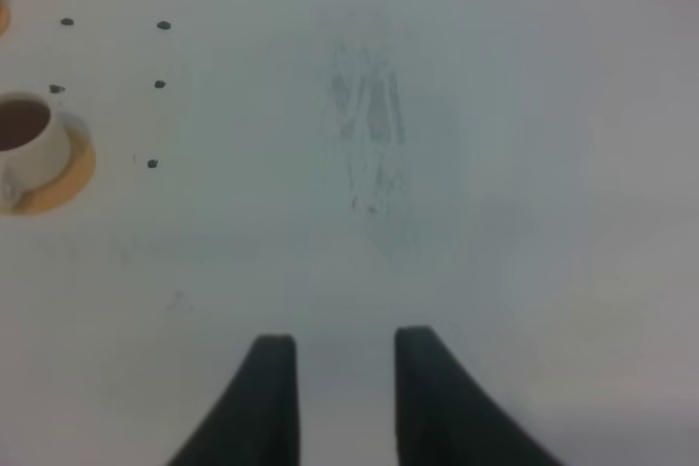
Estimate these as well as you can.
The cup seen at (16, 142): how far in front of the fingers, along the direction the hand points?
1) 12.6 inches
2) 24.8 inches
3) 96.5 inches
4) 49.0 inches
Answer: 1
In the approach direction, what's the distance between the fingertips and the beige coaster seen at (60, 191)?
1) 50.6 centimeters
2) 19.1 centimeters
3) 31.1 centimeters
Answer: 3
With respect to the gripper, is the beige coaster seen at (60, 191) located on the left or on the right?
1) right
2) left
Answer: 2
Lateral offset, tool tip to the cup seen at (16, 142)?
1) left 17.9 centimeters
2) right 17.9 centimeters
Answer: 1
